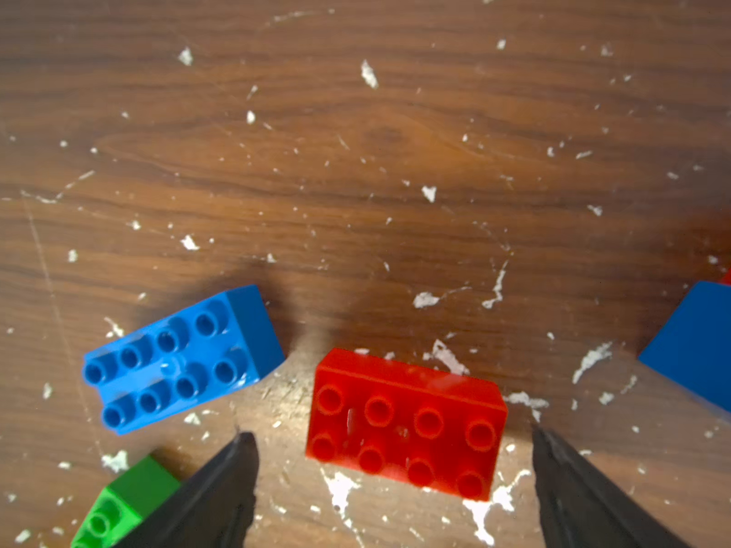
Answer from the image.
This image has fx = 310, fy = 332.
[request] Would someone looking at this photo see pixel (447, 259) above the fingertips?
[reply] Yes
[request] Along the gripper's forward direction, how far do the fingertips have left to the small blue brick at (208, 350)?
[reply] 2.2 centimetres
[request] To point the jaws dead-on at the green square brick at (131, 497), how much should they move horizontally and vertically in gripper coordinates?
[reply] Left 10.1 centimetres, then down 3.9 centimetres
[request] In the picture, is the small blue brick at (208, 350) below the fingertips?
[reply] No
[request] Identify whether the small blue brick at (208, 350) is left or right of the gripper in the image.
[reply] Left
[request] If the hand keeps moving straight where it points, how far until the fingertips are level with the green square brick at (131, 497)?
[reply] 0.9 centimetres
